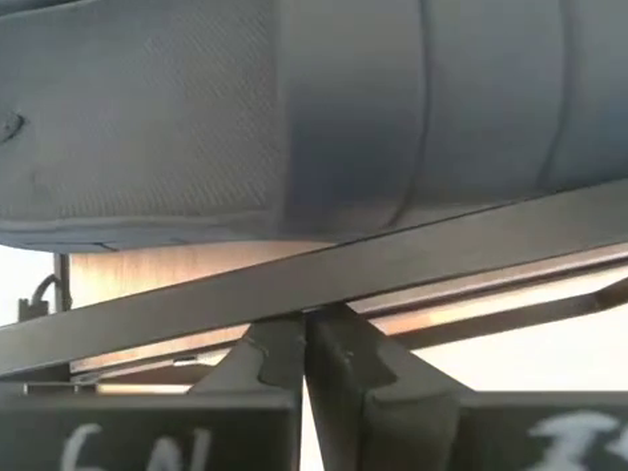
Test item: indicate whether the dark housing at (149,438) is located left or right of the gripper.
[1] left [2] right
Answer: 1
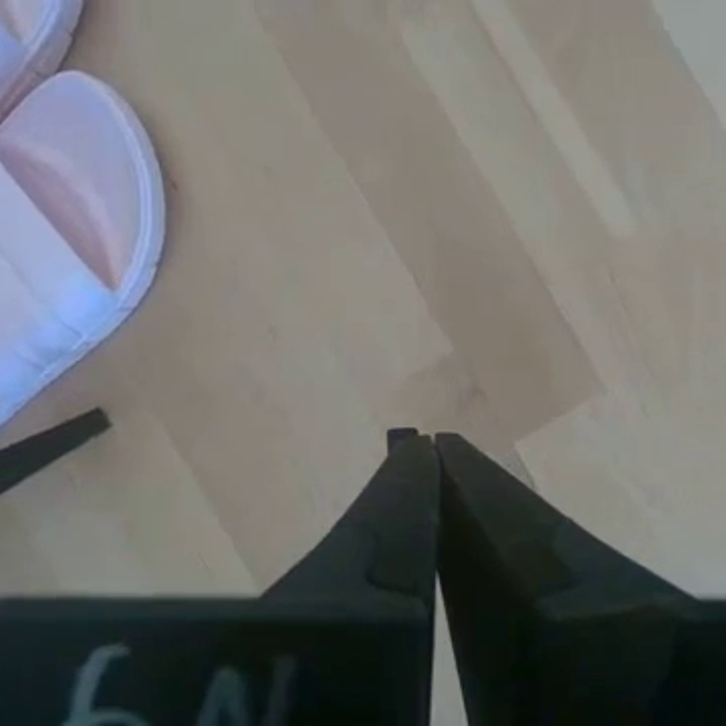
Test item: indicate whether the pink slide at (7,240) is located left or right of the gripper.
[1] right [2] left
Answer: 2
